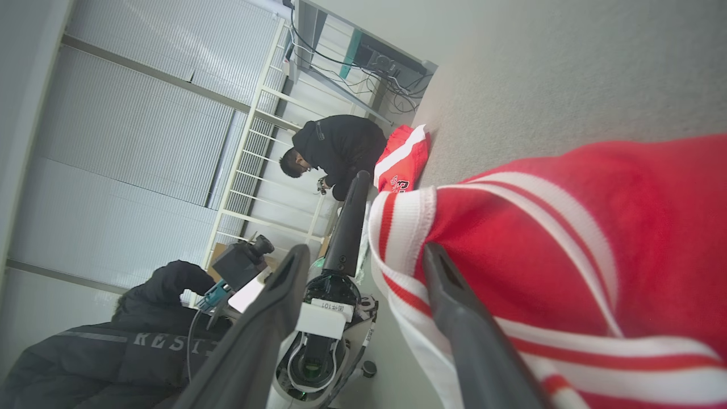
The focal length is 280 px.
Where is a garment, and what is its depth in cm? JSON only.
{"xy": [339, 142], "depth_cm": 198.2}
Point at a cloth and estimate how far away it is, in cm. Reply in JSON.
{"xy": [402, 161], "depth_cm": 47.3}
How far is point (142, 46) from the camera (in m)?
2.258
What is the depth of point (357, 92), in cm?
234.6
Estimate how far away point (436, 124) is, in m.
0.438
